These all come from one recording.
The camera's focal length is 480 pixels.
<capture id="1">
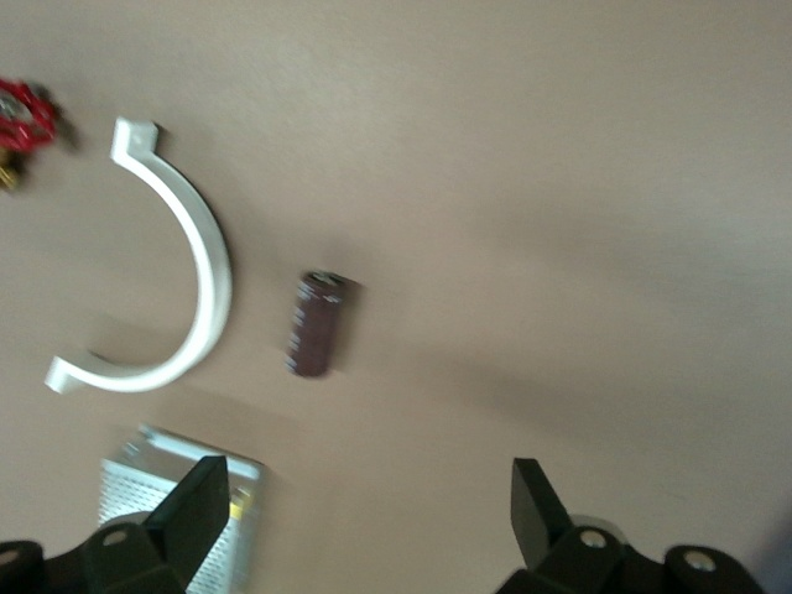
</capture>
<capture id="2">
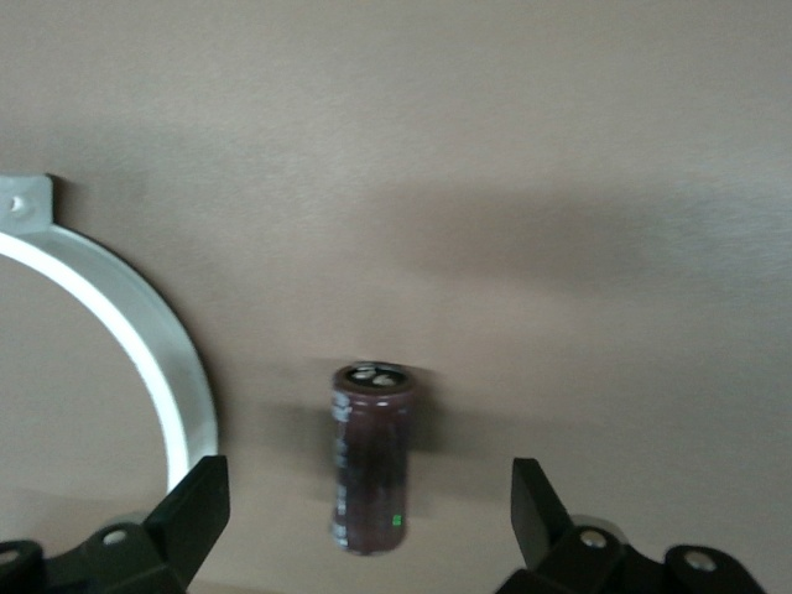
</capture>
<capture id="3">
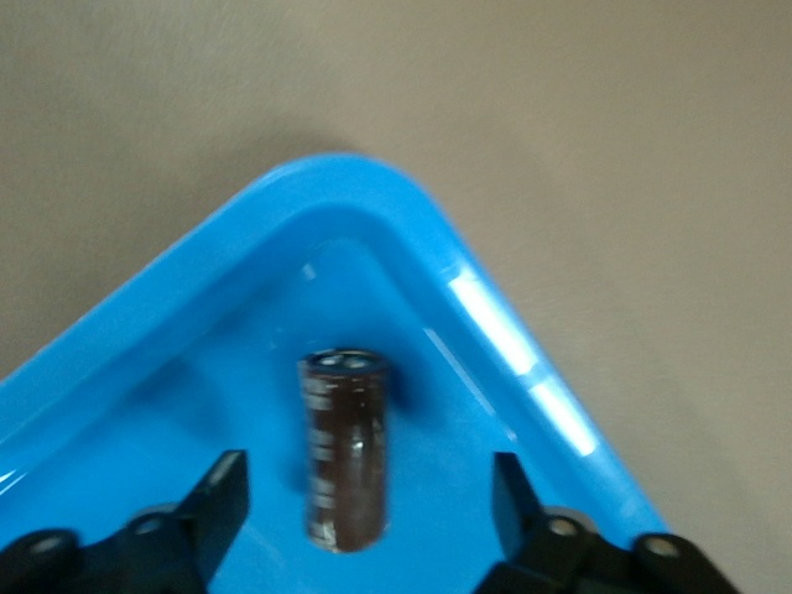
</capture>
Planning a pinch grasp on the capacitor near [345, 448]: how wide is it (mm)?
24 mm
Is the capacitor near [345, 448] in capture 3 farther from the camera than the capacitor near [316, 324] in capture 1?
no
